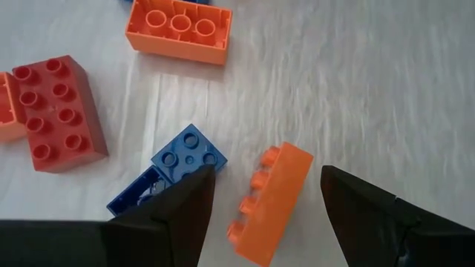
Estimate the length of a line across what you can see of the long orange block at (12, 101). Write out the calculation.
Real size ~ 3.6 cm
Opposite edges: (12, 76), (12, 139)
Size in the image = 139 - 76 = 63 px
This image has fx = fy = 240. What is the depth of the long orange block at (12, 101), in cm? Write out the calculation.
Depth = focal length * real size / size in the image = 240 * 3.6 / 63 = 13.7 cm
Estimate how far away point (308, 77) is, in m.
0.186
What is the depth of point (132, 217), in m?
0.062
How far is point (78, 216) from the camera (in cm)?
14.5
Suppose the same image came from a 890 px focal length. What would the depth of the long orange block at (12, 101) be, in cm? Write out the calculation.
Depth = focal length * real size / size in the image = 890 * 3.6 / 63 = 50.9 cm
